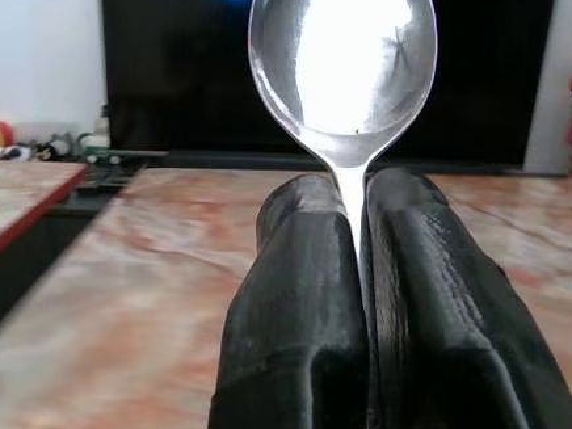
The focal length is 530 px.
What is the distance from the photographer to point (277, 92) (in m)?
0.111

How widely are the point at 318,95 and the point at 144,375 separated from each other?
1.013 ft

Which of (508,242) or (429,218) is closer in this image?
(429,218)

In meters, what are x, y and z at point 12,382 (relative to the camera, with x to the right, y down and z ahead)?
(-0.186, 0.114, 0.352)

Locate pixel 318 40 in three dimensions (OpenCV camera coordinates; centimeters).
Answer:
(0.7, -3.7, 11.0)

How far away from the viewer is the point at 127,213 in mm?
662

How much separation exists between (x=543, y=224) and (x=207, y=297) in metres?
0.457

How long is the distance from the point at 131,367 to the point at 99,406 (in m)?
0.041

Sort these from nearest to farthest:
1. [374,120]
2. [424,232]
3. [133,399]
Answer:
[424,232]
[374,120]
[133,399]

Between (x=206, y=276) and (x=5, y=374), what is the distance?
19.3 centimetres

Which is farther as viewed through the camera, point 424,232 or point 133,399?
point 133,399

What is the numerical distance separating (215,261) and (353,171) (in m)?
0.440

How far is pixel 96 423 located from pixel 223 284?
0.191 m

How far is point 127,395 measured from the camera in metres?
0.345

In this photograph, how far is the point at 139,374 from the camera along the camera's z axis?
1.201 ft

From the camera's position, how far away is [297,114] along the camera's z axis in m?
0.110

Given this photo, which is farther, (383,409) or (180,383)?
(180,383)

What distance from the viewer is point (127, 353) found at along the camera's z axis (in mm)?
388

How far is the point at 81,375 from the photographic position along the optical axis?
1.188 ft

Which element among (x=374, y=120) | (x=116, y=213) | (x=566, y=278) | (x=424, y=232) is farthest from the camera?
(x=116, y=213)

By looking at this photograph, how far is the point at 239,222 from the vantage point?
643mm

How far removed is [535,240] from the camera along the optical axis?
61.6 centimetres

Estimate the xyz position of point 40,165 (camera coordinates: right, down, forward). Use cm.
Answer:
(-42.1, -8.3, 88.0)
